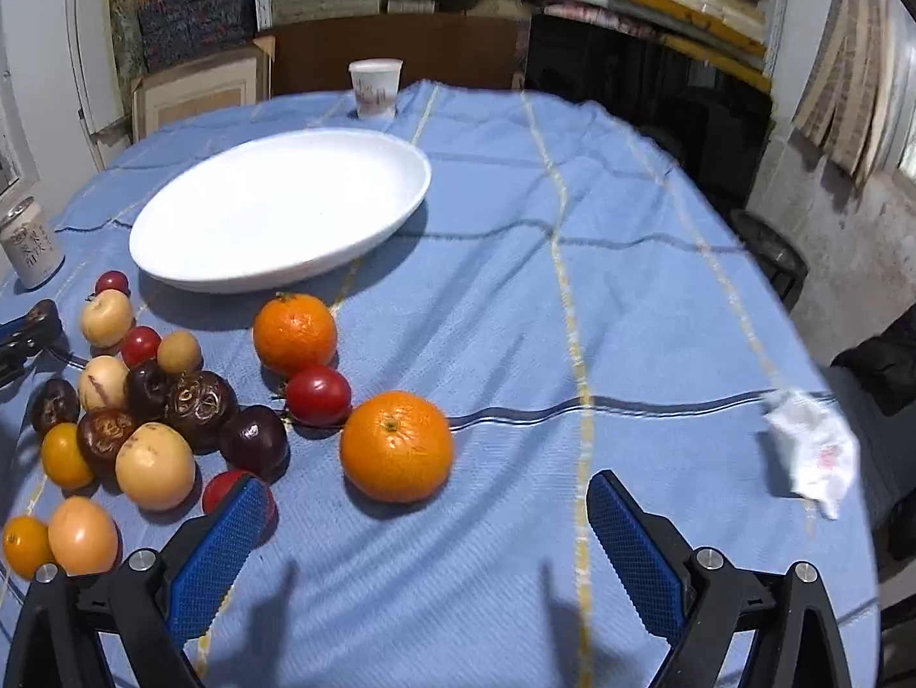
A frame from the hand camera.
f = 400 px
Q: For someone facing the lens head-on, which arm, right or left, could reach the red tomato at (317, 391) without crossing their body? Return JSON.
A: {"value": "right"}
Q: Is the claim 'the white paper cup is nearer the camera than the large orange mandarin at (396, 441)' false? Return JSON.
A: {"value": "yes"}
